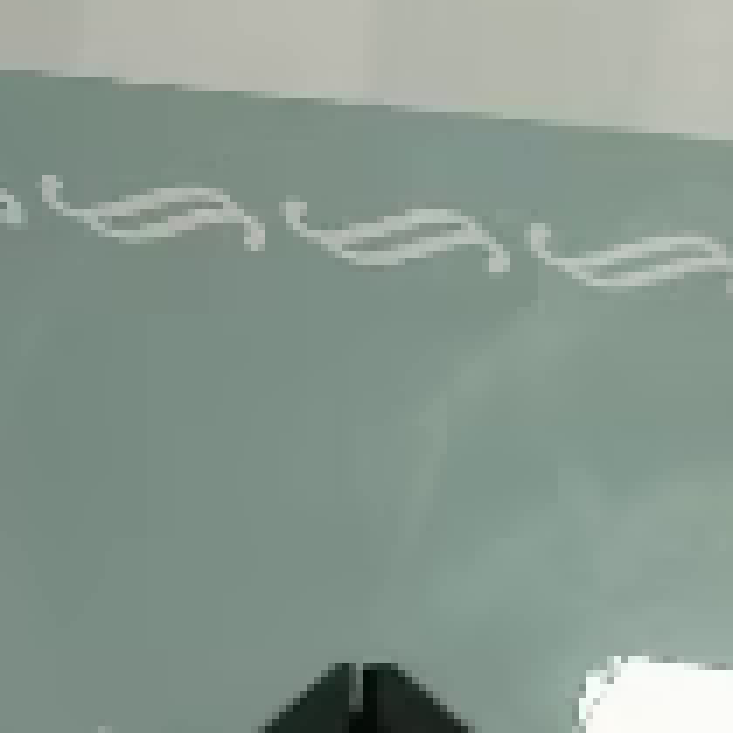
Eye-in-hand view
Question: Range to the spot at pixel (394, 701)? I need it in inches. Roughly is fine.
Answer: The spot at pixel (394, 701) sits about 7 inches away.

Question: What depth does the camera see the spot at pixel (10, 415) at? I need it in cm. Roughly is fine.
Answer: Roughly 26 centimetres from the viewpoint.

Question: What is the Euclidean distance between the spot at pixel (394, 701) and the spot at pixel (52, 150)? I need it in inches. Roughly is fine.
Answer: About 4 inches apart.

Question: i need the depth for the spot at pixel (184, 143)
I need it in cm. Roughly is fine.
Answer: Around 24 centimetres.

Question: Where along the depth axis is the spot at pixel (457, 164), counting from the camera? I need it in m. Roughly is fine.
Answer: Its depth is about 0.24 metres.

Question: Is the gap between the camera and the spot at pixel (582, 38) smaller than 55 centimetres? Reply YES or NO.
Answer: YES

